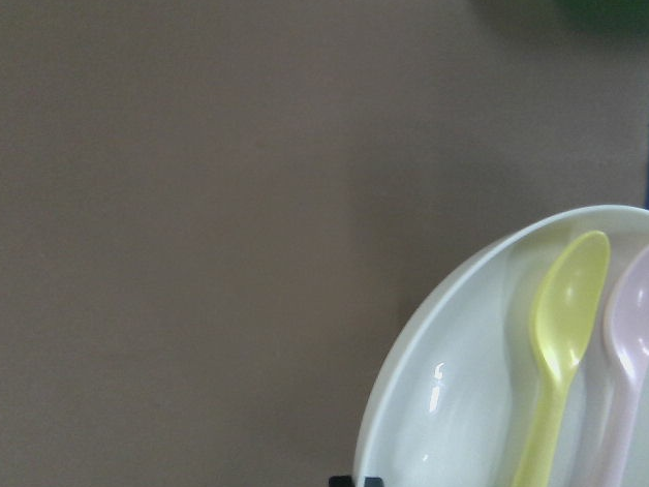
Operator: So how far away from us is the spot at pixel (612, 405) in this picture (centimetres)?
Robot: Approximately 18.6 cm.
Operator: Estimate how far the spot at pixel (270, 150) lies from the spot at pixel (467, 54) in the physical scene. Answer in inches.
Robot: Approximately 3.8 in.
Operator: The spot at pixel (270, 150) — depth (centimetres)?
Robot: Approximately 19.7 cm.
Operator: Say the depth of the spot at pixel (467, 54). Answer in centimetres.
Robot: Approximately 21.1 cm.
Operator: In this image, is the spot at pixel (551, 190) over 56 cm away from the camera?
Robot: Nope.
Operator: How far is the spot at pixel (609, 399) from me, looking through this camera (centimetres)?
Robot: Approximately 18.6 cm.
